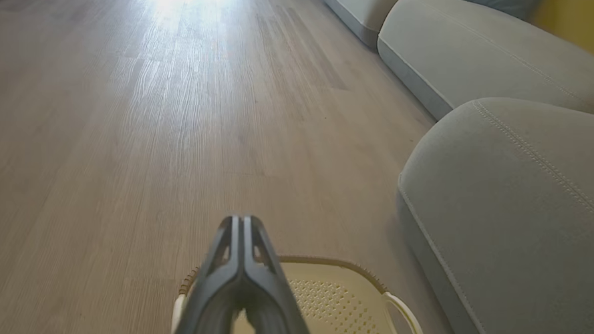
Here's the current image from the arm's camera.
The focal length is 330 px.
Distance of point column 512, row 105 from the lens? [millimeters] 615 millimeters
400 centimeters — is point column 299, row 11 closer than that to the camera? yes
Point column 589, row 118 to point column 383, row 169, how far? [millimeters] 466 millimeters
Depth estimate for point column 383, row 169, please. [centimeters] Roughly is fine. 101 centimeters
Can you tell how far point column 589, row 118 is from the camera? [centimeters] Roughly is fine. 63 centimeters
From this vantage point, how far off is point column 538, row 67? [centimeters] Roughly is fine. 98 centimeters
